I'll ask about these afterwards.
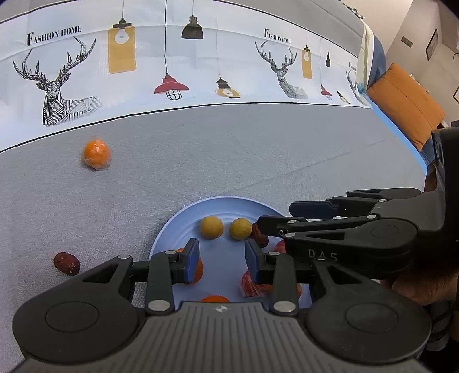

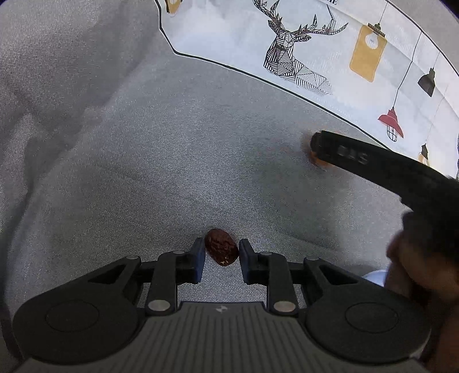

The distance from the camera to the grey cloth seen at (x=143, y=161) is 181 millimetres.
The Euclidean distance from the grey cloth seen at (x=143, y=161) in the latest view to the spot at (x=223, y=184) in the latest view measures 74 millimetres.
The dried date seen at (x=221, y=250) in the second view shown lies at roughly 142 millimetres from the camera.
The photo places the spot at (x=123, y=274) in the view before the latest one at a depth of 74 millimetres.
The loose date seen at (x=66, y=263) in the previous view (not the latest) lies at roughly 149 millimetres from the camera.
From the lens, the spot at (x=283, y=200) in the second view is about 198 millimetres away.
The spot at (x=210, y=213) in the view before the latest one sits 232 millimetres from the camera.
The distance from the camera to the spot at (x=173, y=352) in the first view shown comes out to 41 millimetres.
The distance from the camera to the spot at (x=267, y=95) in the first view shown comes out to 502 millimetres.
